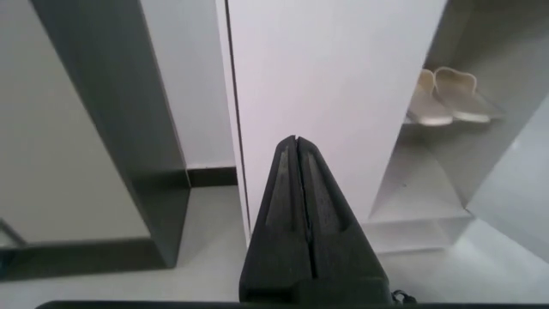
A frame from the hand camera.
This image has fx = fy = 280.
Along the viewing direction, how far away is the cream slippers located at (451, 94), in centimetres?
Approx. 52.5 centimetres.
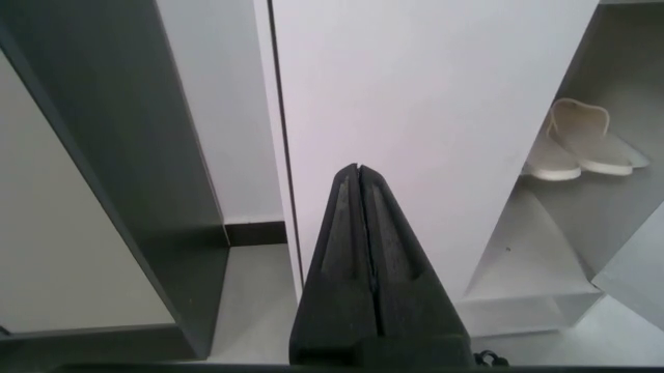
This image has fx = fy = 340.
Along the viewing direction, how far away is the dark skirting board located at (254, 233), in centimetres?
Approx. 76.1 centimetres.
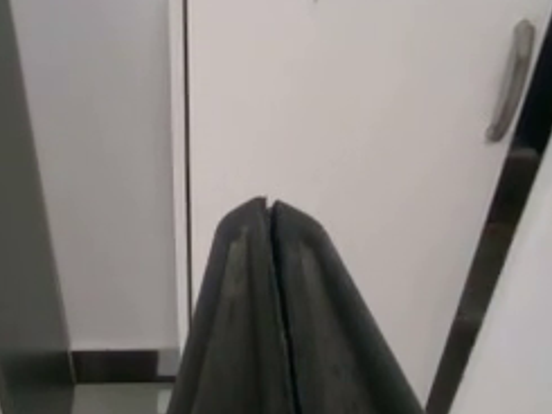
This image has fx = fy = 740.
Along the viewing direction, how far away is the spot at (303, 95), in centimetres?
Approx. 52.4 centimetres.
